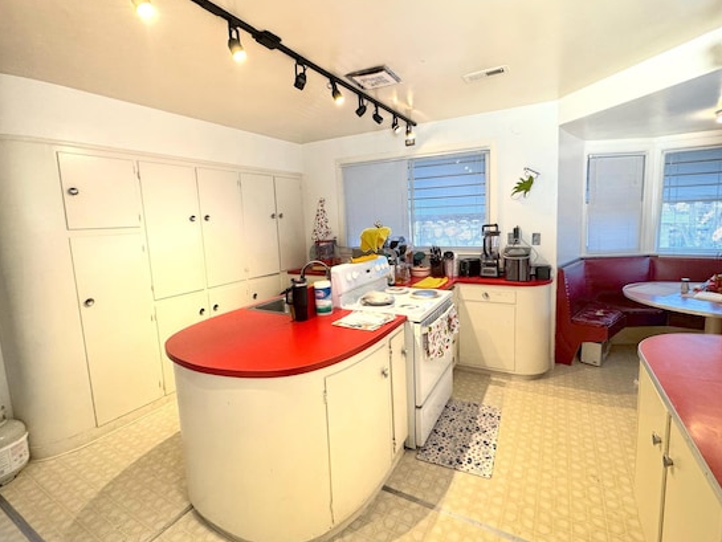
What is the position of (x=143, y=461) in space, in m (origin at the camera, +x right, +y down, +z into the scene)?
(-1.40, 1.23, 2.29)

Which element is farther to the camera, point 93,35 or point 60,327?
point 60,327

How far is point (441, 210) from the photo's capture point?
3.62 m

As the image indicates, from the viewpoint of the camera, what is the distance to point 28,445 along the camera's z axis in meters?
2.33

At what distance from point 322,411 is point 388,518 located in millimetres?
754

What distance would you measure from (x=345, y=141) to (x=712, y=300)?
12.0 ft

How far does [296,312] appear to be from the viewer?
1950 millimetres

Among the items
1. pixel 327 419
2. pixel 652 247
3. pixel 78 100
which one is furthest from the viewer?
pixel 652 247

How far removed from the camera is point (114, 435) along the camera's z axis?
8.52ft

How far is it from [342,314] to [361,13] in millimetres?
1585

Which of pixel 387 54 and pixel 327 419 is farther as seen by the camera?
pixel 387 54

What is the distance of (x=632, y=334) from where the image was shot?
357 centimetres

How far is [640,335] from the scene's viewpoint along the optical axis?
3.56 metres

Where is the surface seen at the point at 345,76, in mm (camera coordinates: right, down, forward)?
(-103, -1337, 2240)

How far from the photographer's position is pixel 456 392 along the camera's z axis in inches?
114

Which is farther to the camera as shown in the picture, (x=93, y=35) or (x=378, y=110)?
(x=378, y=110)

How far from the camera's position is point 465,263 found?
3218 millimetres

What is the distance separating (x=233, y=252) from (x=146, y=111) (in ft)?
4.51

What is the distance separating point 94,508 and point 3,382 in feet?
3.75

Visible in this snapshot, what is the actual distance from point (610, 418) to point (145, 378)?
358 cm

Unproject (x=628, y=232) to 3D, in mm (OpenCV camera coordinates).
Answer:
(3032, -441, 3650)

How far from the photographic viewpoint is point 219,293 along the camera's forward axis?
10.9ft

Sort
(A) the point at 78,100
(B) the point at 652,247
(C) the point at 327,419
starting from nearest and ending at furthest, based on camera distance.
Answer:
(C) the point at 327,419
(A) the point at 78,100
(B) the point at 652,247
